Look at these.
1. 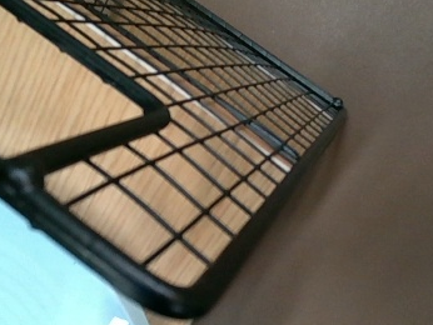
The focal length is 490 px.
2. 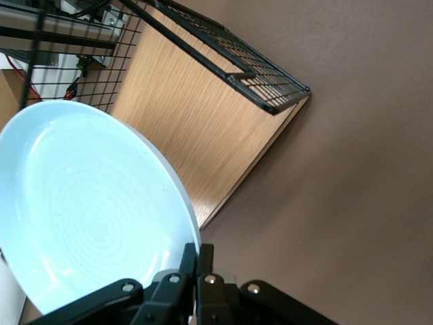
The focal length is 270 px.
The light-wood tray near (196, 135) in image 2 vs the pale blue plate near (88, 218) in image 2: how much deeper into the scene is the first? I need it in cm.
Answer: approximately 5.8 cm
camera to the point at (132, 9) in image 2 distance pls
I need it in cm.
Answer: approximately 15.2 cm
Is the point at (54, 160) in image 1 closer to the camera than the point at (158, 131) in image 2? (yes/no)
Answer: yes
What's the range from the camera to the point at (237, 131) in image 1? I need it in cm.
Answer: approximately 13.6 cm
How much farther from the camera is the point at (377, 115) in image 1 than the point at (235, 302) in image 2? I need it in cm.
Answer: 17.8 cm
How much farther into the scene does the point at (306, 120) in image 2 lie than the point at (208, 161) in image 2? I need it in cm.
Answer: approximately 10.7 cm
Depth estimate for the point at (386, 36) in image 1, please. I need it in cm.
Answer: approximately 27.7 cm
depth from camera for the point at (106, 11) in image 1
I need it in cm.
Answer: approximately 20.3 cm
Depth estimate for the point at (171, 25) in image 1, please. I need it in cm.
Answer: approximately 19.2 cm
